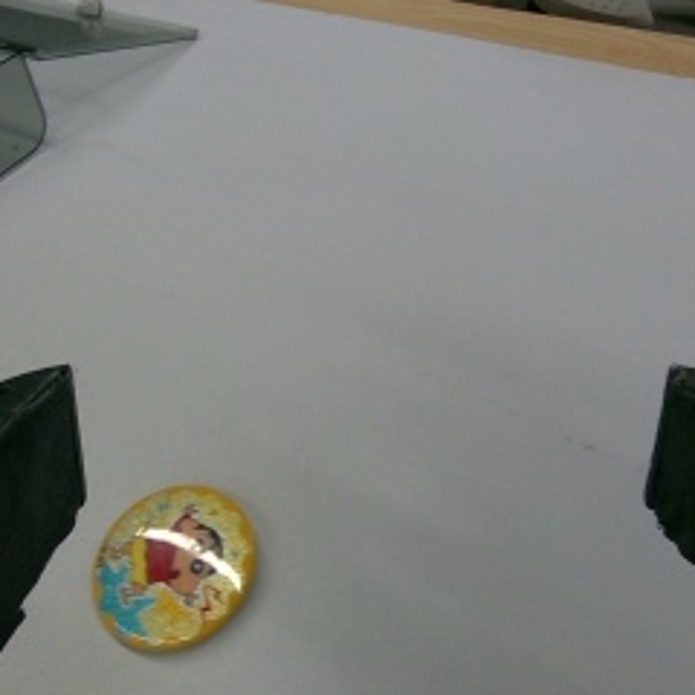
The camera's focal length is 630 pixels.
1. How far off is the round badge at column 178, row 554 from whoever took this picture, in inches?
6.6 inches.
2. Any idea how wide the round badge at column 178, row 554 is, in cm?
4.4 centimeters, roughly.
